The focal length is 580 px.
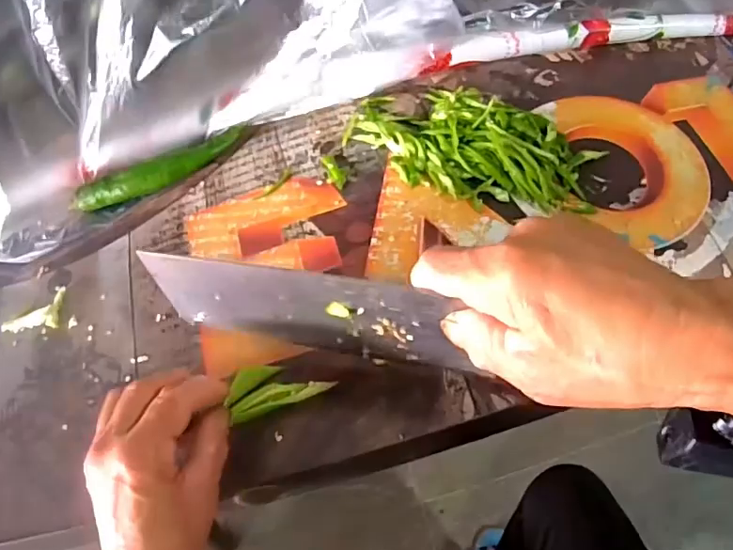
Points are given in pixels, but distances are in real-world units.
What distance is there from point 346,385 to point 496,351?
11.6 centimetres

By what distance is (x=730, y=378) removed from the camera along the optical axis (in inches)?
6.52

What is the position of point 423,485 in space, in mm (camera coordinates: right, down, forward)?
(105, 366, 968)

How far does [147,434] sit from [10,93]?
341mm

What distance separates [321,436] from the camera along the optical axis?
307 millimetres

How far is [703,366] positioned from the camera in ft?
0.56

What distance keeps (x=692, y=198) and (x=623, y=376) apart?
0.23 metres

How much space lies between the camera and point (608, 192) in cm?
36.0

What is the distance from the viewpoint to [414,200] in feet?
1.25

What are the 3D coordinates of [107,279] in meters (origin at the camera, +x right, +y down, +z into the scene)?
(-0.187, -0.001, 0.392)

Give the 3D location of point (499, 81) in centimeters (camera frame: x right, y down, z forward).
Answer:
(10.4, -15.3, 42.8)

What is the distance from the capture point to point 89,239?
41.3 centimetres

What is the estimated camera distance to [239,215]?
40.0 cm

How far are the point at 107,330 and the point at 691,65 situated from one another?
0.51 m

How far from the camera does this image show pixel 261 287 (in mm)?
268

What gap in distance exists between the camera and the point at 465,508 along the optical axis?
94.7 cm
